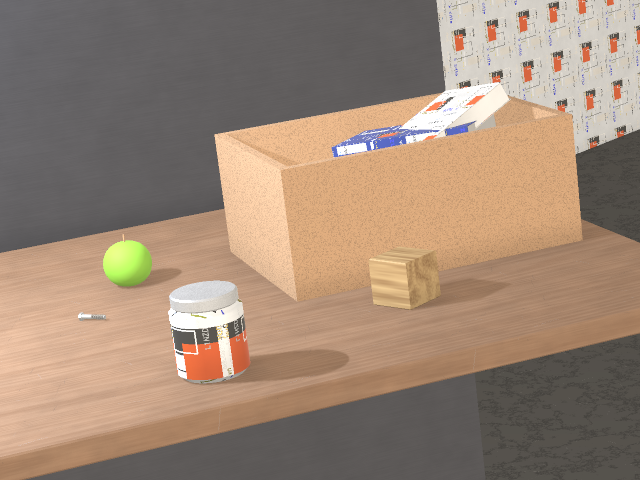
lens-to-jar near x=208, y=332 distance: 1.9 m
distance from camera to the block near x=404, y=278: 2.1 m
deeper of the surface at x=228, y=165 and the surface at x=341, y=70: the surface at x=341, y=70
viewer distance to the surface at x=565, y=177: 2.2 m
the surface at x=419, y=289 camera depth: 2.1 m
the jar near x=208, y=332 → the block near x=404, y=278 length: 0.3 m
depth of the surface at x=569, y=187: 2.2 m
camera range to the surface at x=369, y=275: 2.2 m
